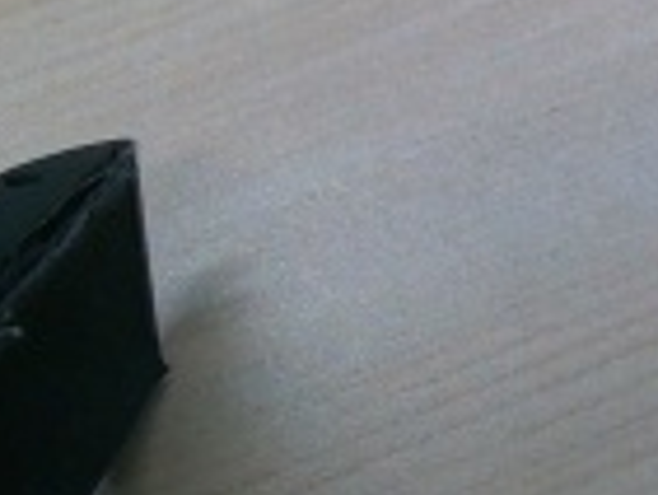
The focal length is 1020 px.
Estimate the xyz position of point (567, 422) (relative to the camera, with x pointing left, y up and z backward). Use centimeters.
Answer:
(-2.3, -1.7, -9.8)

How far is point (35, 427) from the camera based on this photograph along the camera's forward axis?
0.079m

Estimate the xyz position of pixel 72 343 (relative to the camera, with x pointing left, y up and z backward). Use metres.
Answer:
(0.019, -0.007, -0.083)

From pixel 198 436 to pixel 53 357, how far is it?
0.027m

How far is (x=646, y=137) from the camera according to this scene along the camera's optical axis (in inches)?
4.21

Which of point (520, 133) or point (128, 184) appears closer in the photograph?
point (128, 184)

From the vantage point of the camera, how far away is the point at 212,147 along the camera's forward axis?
0.115 metres

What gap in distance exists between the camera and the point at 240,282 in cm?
10.9

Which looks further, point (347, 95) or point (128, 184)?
point (347, 95)

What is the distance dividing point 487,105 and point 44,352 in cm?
5.5

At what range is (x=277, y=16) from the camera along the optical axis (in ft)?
0.395

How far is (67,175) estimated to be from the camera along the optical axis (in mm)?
87

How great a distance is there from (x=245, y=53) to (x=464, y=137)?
0.028m

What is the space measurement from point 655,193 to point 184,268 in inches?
1.98

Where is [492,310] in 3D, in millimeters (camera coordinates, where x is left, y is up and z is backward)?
(-17, -6, -103)

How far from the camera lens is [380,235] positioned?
10.8 cm

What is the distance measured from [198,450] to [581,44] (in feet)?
0.195

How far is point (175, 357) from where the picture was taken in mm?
108

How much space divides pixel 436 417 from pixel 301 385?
0.014 meters

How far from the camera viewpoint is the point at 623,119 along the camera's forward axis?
0.108m
